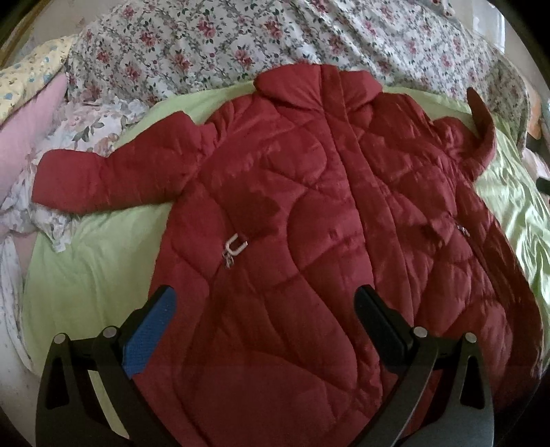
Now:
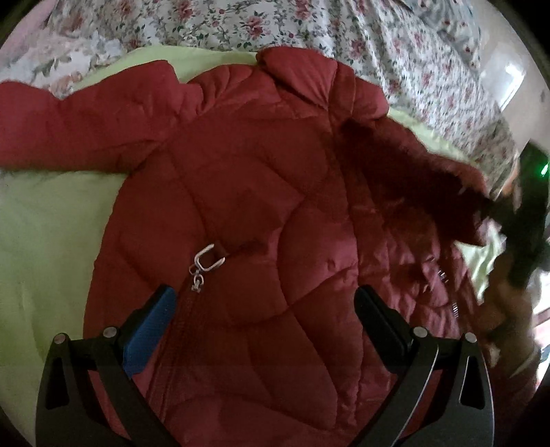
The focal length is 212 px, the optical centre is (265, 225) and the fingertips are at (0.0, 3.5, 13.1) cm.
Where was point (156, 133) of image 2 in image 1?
[188, 167]
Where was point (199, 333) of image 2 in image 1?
[229, 298]
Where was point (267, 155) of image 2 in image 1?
[272, 163]
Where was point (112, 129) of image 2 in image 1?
[153, 171]
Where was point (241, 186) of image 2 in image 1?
[254, 190]
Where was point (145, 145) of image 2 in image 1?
[182, 178]
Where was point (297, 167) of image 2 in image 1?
[299, 166]
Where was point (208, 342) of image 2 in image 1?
[236, 304]
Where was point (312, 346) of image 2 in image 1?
[323, 303]
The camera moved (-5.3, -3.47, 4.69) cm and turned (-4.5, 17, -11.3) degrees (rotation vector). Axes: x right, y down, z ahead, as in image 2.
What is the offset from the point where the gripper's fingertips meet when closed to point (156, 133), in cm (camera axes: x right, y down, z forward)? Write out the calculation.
Match in image 1: (188, 167)
Lens distortion: too large to triangulate
Depth ≈ 18.4 cm
Right of the camera ≈ -11.2 cm
Down from the camera ≈ -9.5 cm
From the fingertips = (right, down, depth) - fingertips = (-11.2, -9.5, 18.4) - (0.0, 3.5, 13.1) = (-11.2, -13.0, 5.3) cm
Between the fingers? no
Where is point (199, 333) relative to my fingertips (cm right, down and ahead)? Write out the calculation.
Match in image 1: (229, 298)
Lens distortion: too large to triangulate
Depth ≈ 13.1 cm
Right of the camera ≈ -4.7 cm
Down from the camera ≈ 7.7 cm
From the fingertips = (right, down, depth) - fingertips = (-4.7, 7.7, 13.1) - (0.0, 3.5, 13.1) = (-4.7, 4.2, 0.0) cm
Between the fingers? no
